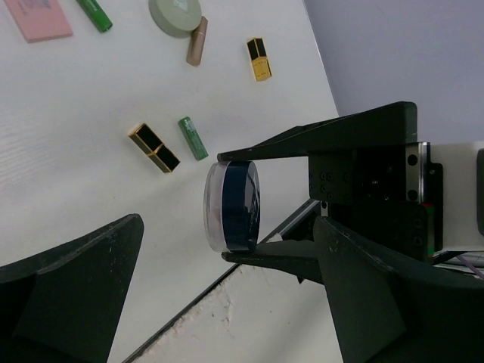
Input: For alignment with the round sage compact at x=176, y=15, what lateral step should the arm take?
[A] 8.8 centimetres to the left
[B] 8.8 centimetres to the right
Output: A
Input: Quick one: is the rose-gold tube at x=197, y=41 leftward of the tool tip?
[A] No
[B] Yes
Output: B
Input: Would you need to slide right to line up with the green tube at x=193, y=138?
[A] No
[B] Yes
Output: A
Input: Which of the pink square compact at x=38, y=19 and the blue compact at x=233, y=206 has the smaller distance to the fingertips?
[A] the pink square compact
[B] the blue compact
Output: B
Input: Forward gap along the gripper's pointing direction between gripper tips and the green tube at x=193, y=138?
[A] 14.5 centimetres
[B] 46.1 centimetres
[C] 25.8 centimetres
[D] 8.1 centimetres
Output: C
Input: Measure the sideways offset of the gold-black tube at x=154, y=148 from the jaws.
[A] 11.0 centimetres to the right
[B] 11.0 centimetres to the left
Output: B
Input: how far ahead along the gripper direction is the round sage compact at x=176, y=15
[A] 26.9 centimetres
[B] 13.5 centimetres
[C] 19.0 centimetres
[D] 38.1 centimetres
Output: D
